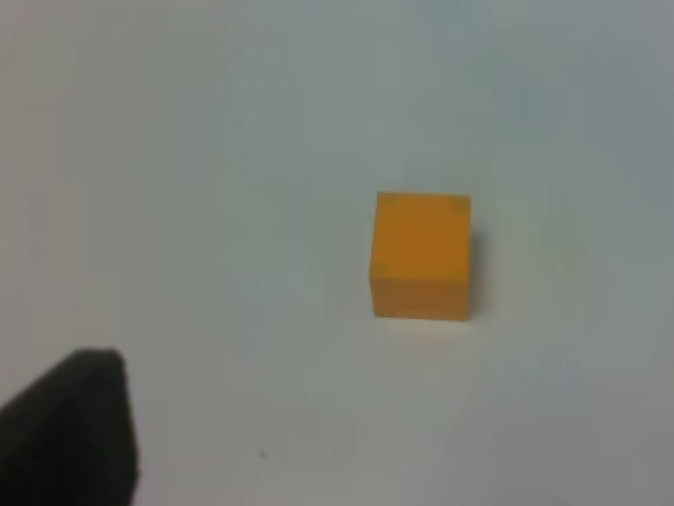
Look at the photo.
[request] How far does the hand have to reach forward to get level with the orange block at pixel (421, 251)? A rough figure will do. Reply in plain English.
[reply] 216 mm along the approach axis.
